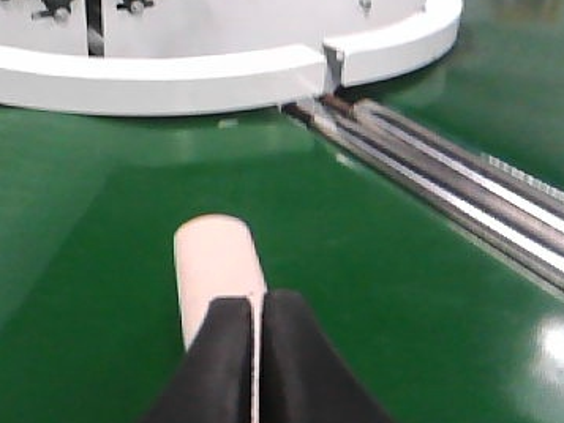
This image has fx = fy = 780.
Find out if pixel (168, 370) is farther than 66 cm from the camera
No.
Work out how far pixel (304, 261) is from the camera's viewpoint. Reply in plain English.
From where the picture was taken, pixel (304, 261) is about 46.4 cm away.
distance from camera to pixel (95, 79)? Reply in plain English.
Relative to the camera, pixel (95, 79) sits at a depth of 59.0 cm.
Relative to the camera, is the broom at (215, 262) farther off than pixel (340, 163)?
No.
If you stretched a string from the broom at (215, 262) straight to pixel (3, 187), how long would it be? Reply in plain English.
The broom at (215, 262) and pixel (3, 187) sit about 22.2 cm from each other.
